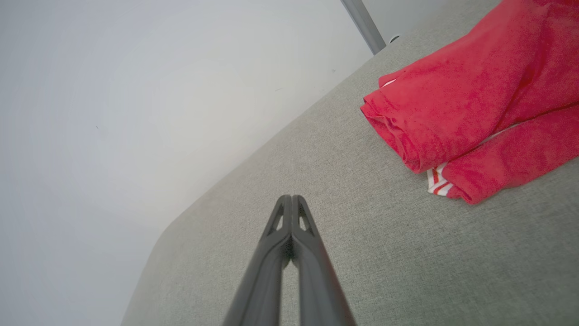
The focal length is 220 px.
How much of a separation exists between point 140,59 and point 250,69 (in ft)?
0.83

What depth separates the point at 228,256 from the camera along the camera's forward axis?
32.0 centimetres

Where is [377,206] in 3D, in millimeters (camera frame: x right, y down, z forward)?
(84, 41, 211)

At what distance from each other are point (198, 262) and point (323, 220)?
252 mm

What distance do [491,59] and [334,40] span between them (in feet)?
1.48

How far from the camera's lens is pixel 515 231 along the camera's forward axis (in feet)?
0.45

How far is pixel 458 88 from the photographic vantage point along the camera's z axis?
7.00 inches

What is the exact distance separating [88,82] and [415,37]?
0.68 m

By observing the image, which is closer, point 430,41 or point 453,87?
point 453,87

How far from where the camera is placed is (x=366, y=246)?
198 mm

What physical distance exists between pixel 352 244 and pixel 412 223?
5.6 cm

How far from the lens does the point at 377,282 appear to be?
7.01 inches

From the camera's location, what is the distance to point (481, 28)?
179 mm

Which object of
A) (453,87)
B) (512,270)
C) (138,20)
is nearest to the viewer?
(512,270)

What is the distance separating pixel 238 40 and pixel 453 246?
0.57 meters

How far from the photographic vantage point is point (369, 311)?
17.2cm

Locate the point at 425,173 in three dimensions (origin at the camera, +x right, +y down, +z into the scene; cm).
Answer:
(12.3, 0.9, 19.7)

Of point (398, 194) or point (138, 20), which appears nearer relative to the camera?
point (398, 194)

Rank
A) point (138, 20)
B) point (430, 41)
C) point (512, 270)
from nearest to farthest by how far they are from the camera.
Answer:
point (512, 270) < point (430, 41) < point (138, 20)

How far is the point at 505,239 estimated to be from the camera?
0.14 metres

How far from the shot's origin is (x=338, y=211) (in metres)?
0.24

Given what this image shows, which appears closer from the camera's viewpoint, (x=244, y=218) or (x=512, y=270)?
(x=512, y=270)

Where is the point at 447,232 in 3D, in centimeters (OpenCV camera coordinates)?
(11.9, 5.1, 16.4)
